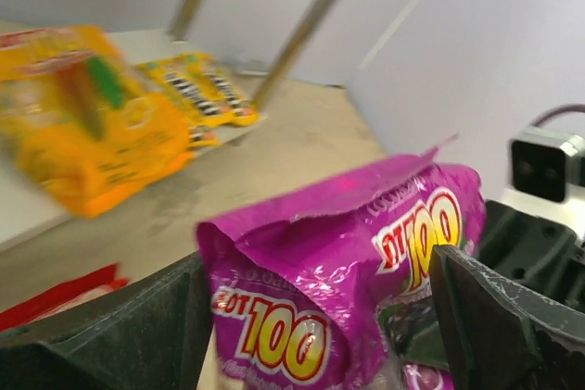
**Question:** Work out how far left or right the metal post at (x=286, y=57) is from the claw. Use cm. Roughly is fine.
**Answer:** 7 centimeters to the left

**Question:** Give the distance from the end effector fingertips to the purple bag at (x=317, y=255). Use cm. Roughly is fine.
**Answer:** 4 centimeters

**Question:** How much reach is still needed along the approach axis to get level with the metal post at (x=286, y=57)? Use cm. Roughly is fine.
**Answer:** 40 centimeters

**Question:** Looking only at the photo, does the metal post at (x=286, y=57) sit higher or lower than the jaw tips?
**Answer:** higher

